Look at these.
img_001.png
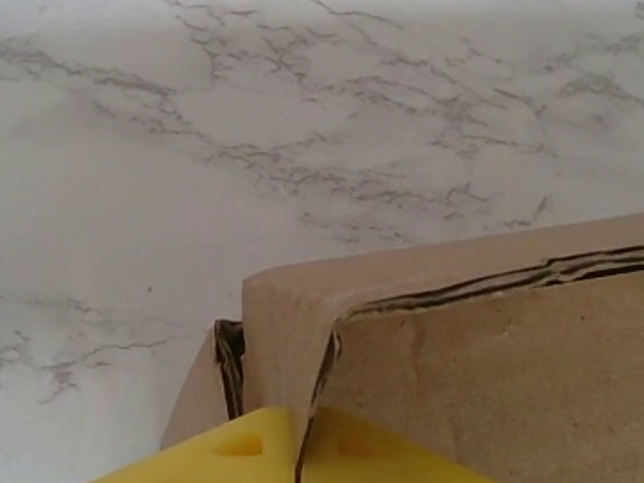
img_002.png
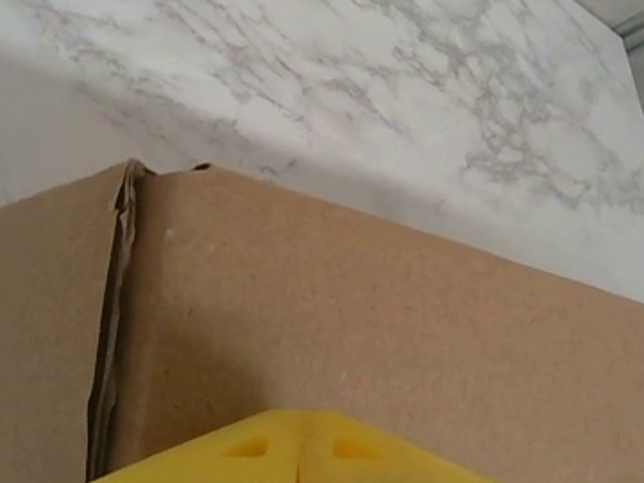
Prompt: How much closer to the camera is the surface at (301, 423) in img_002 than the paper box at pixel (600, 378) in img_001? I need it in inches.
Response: 3.4 inches.

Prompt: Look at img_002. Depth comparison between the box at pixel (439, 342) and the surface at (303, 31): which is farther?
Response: The surface at (303, 31).

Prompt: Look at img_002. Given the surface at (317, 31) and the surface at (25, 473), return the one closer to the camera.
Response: The surface at (25, 473).

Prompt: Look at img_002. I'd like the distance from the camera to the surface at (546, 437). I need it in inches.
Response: 5.9 inches.

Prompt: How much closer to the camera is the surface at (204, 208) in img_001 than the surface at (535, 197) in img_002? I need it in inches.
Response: 9.9 inches.

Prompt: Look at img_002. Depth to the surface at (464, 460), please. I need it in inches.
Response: 5.2 inches.

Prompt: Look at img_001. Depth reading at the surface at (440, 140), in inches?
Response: 13.0 inches.

